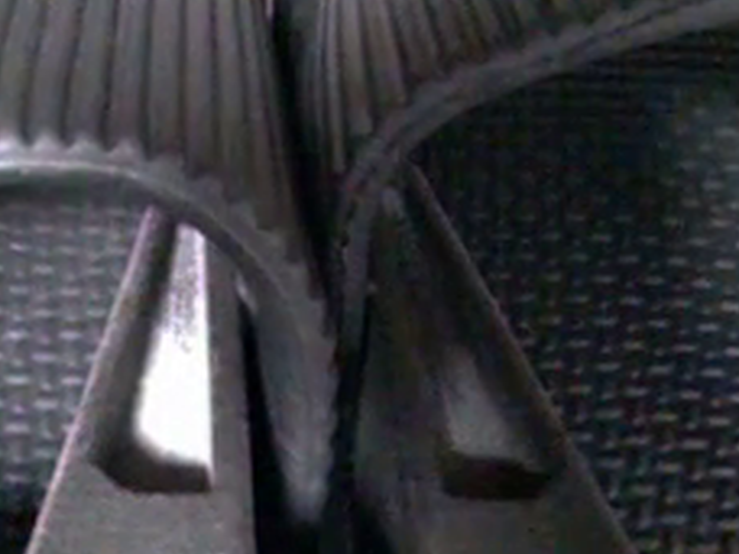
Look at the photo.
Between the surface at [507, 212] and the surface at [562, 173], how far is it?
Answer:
0.4 in
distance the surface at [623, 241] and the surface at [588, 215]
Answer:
0.2 in
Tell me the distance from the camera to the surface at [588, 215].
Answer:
5.7 in
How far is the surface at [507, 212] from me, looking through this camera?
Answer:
5.5 in
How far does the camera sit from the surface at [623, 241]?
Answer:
5.6 in
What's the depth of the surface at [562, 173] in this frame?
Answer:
5.7 in
